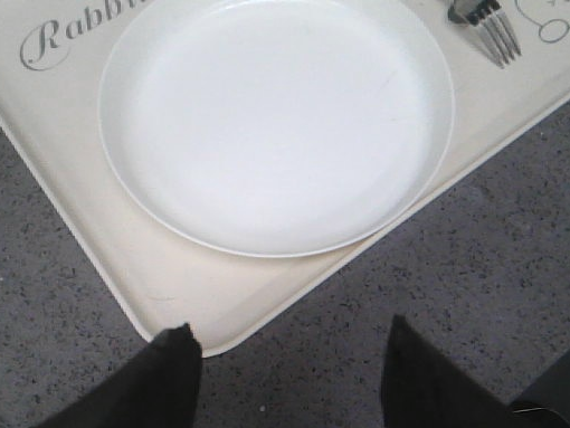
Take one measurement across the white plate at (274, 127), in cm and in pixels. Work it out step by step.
Real size: about 18.3 cm
Edges: (101, 128), (450, 128)
Size in the image = 450 - 101 = 349 px
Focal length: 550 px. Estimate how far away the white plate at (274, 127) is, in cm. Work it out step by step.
Distance from the camera = focal length * real size / size in the image = 550 * 18.3 / 349 = 28.8 cm
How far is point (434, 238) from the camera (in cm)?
28.3
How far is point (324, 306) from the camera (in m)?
0.269
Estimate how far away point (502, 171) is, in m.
0.298
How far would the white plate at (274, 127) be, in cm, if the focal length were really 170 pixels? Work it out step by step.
Distance from the camera = focal length * real size / size in the image = 170 * 18.3 / 349 = 8.9 cm
